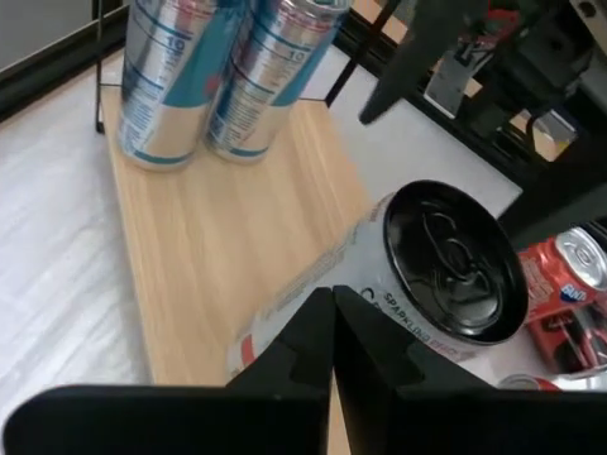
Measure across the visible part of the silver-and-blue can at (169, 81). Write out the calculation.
Physical size ≈ 5.1 cm
Opposite edges: (122, 78), (218, 86)
Size in pixels = √((218 − 122)² + (86 − 78)²) = 96 px
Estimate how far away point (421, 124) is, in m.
0.521
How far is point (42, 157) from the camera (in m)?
0.293
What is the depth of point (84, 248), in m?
0.275
